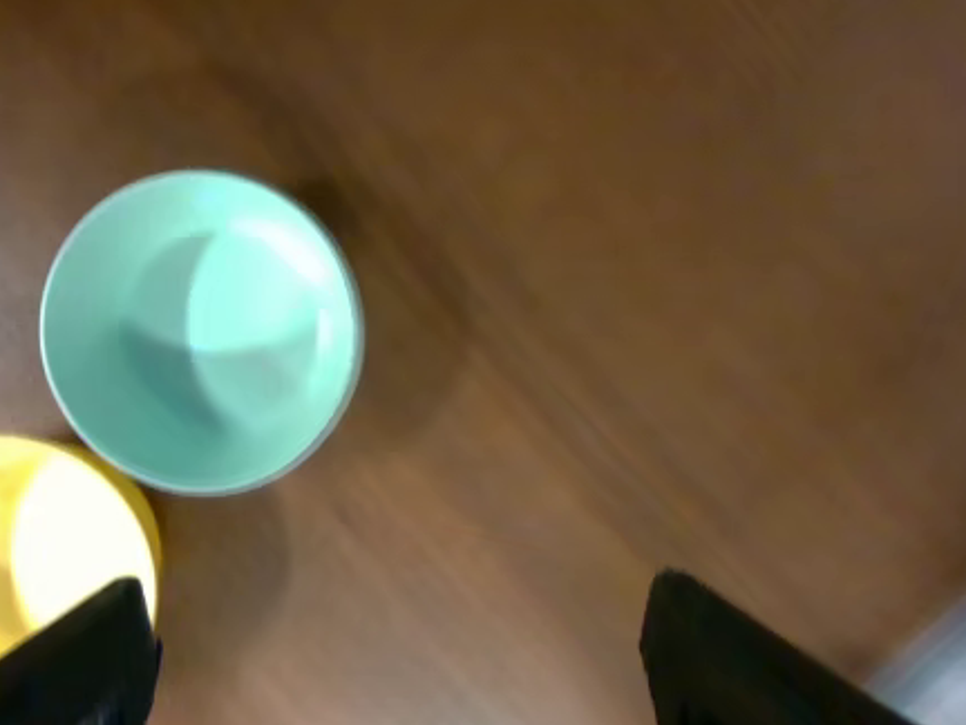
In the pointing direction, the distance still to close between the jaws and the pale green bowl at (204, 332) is 222 mm.
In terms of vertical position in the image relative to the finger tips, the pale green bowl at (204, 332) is further up.
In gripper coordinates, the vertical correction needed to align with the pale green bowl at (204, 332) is 60 mm down.
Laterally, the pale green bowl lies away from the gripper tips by 89 mm left.
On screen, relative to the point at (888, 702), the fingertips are higher.
